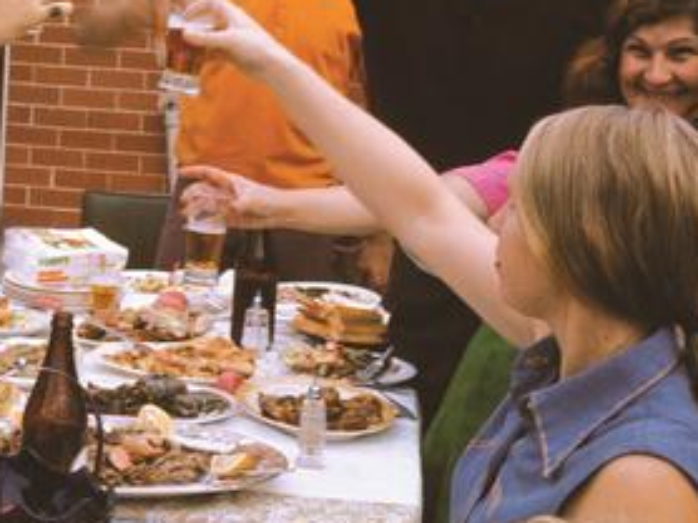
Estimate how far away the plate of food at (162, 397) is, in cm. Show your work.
Edges: (85, 391), (234, 404)
Physical size ≈ 28.9 cm
Size in pixels = √((234 - 85)² + (404 - 391)²) = 150 px
Focal length ≈ 1600 px
Depth = focal length × physical size / size in pixels = 1600 × 28.9 / 150 = 308.3 cm
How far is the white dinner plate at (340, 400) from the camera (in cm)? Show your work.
Edges: (245, 408), (402, 414)
Physical size ≈ 31.4 cm
Size in pixels = √((402 - 245)² + (414 - 408)²) = 157 px
Depth = focal length × physical size / size in pixels = 1600 × 31.4 / 157 = 320.0 cm
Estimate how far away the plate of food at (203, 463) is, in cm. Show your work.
Edges: (92, 447), (291, 466)
Physical size ≈ 32.9 cm
Size in pixels = √((291 - 92)² + (466 - 447)²) = 200 px
Depth = focal length × physical size / size in pixels = 1600 × 32.9 / 200 = 263.2 cm
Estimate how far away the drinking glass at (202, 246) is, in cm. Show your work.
Edges: (205, 208), (204, 285)
Physical size ≈ 20.5 cm
Size in pixels = √((205 - 204)² + (285 - 208)²) = 77 px
Depth = focal length × physical size / size in pixels = 1600 × 20.5 / 77 = 426.0 cm
